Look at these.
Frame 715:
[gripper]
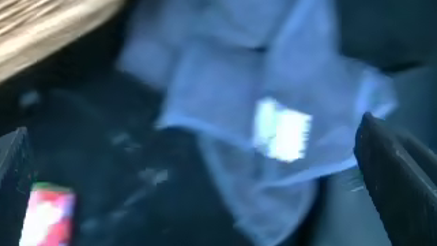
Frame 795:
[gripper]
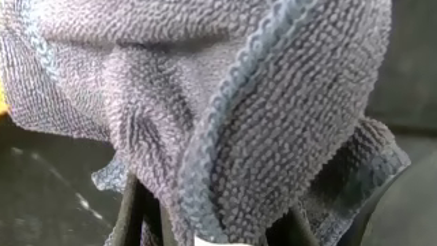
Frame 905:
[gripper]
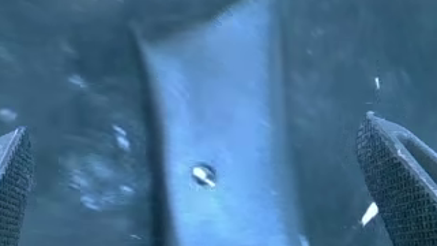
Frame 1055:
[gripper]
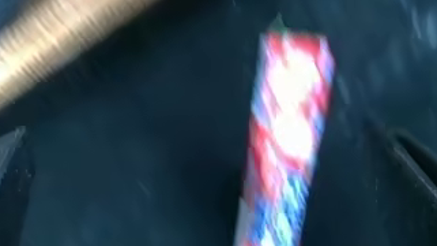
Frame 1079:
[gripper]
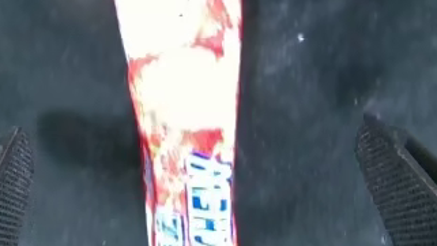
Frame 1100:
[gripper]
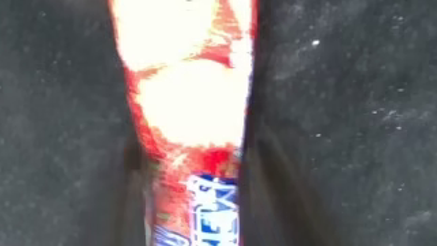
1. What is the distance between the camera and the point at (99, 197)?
~13.3 centimetres
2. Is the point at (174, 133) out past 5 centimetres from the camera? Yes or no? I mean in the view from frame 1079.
yes
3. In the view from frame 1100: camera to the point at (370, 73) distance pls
~12.2 centimetres
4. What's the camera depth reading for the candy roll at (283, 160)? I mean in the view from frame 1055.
~22.5 centimetres
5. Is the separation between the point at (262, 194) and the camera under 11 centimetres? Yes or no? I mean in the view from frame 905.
no
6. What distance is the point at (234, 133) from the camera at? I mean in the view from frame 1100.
~10.4 centimetres
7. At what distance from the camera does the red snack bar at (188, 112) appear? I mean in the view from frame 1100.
~9.9 centimetres
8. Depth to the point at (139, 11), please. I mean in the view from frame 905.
~23.4 centimetres
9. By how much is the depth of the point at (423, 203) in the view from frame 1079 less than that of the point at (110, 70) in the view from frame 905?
12.6 centimetres
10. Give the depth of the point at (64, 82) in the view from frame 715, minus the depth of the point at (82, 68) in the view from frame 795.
16.0 centimetres
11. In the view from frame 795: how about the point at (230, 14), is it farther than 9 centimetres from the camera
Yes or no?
no
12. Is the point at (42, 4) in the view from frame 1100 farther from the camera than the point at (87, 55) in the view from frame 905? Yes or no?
no
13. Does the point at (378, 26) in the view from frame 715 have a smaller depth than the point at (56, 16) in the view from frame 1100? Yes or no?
no
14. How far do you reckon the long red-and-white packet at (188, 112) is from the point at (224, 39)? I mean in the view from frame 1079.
~2.0 centimetres
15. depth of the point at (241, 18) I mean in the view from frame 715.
~24.0 centimetres
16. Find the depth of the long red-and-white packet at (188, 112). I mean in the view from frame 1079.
~11.3 centimetres
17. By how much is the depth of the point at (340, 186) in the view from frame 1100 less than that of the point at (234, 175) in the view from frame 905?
5.9 centimetres
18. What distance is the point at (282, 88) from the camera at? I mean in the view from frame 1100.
~12.2 centimetres
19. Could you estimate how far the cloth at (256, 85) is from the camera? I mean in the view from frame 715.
~24.6 centimetres
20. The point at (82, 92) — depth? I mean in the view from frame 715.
~25.3 centimetres
